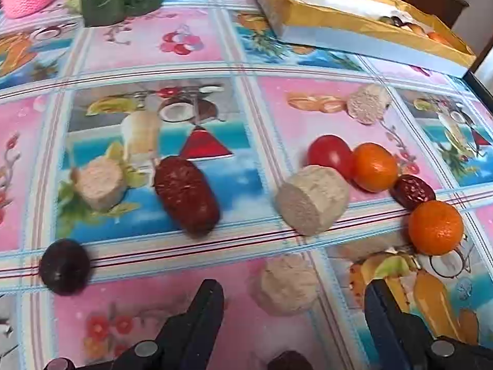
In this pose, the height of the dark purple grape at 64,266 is 1.8cm.
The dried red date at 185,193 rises 2.3cm from the table.
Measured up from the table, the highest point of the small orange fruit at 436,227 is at 2.9cm.
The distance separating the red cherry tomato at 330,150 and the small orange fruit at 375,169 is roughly 3.2cm.
